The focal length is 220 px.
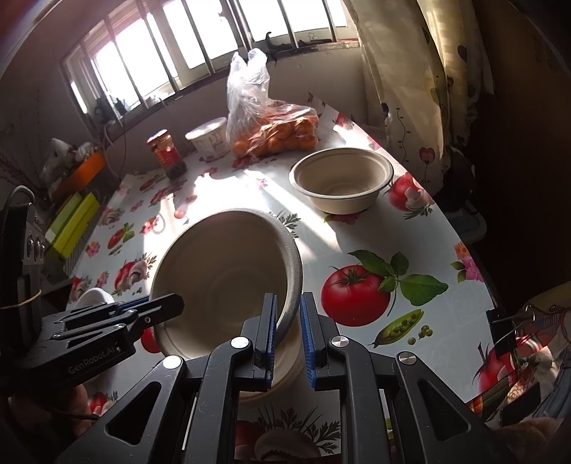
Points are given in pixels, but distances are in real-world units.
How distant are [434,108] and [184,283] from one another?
0.564m

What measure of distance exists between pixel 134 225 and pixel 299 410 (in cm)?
51.6

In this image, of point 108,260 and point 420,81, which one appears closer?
point 420,81

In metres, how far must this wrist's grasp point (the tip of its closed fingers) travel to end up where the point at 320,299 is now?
0.094

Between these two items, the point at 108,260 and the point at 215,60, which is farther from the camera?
the point at 215,60

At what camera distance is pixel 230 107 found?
41.5 centimetres

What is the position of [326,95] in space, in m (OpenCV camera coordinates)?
(0.137, -0.493, 0.607)

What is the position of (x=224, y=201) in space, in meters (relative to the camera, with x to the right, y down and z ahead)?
(-0.109, -0.075, 0.382)

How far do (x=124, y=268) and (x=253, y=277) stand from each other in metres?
0.331

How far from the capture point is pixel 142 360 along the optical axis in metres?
0.211

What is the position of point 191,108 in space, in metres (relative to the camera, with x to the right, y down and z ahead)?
(-0.321, -0.462, 0.603)

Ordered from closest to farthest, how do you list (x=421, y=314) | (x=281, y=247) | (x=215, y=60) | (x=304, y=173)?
(x=281, y=247) → (x=421, y=314) → (x=304, y=173) → (x=215, y=60)

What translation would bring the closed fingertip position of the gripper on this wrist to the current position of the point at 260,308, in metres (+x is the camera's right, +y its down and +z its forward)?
(-0.021, 0.017, 0.044)

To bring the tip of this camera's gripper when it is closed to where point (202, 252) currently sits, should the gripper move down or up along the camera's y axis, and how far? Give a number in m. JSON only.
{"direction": "up", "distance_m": 0.027}

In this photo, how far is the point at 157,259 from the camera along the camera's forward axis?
33.0 centimetres

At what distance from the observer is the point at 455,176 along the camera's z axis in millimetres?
492

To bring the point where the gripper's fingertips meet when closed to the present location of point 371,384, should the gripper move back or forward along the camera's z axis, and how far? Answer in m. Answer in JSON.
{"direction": "back", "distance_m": 0.076}

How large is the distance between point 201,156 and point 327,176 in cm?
45.4

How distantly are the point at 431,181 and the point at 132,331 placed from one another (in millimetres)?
605

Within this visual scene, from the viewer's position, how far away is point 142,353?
21.8 centimetres

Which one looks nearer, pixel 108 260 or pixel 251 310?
pixel 251 310

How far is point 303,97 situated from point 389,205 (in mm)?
553

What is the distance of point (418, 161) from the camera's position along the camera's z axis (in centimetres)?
43.9

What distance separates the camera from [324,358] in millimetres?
73

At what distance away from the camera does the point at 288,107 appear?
43.1 cm

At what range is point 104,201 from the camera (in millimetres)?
658

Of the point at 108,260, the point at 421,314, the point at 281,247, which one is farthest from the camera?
the point at 108,260
